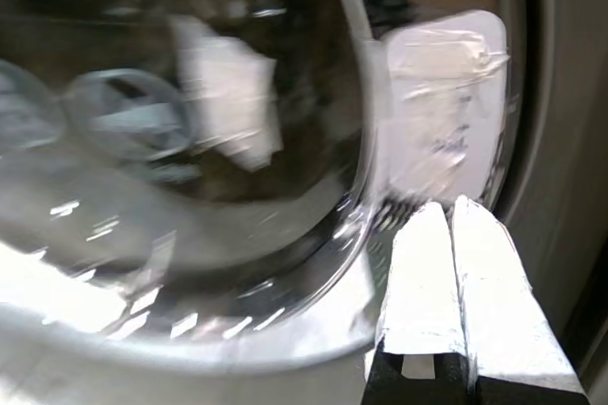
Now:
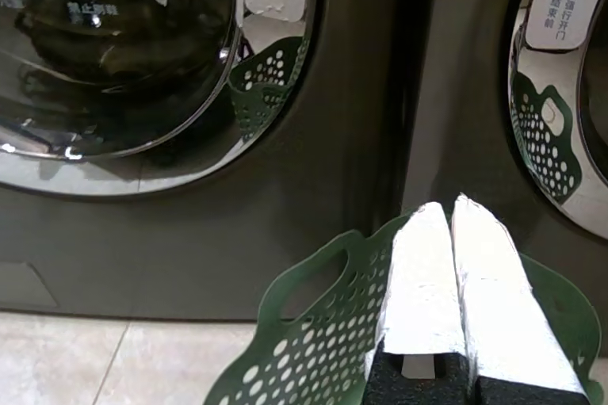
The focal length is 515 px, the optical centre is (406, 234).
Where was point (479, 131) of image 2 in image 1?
out of view
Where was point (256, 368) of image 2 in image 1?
out of view
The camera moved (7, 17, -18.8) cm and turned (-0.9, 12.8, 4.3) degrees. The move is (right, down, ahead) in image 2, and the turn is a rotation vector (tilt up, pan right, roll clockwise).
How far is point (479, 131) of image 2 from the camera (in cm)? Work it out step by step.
Match in image 1: out of view, so can't triangulate
Depth by eye ≈ 53.4 cm
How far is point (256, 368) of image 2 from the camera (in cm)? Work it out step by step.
Match in image 1: out of view, so can't triangulate
Depth by eye ≈ 50.8 cm
